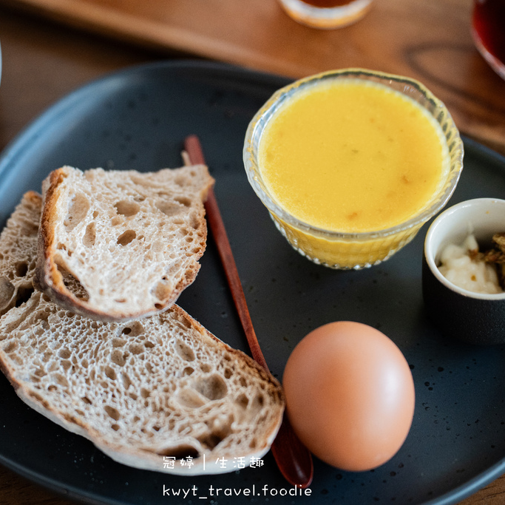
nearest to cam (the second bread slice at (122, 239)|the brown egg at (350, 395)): brown egg
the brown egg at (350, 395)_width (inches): 1.6
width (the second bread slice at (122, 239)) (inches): 2.2
